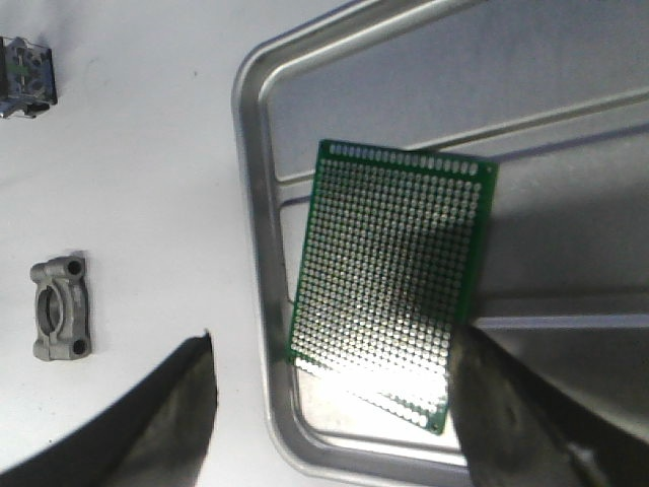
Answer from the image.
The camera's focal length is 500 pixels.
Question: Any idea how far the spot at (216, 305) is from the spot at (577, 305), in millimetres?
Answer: 135

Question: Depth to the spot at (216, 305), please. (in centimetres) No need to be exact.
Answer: 21

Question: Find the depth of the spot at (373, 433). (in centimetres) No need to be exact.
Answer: 16

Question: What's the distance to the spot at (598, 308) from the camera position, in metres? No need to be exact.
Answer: 0.12

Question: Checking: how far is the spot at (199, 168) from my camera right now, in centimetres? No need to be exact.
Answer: 21

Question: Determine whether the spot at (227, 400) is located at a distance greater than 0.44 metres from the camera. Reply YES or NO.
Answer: NO.

